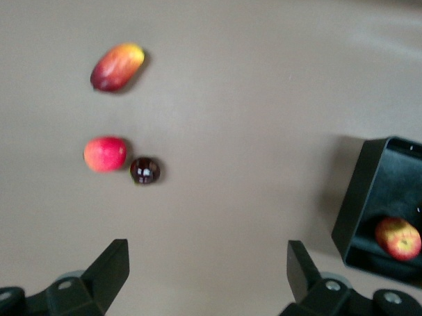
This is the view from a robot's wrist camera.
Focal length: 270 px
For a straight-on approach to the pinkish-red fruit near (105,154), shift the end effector 22.0 cm left and 2.7 cm up.
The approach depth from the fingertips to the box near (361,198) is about 31.0 cm.
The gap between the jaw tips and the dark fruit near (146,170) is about 39.8 cm.
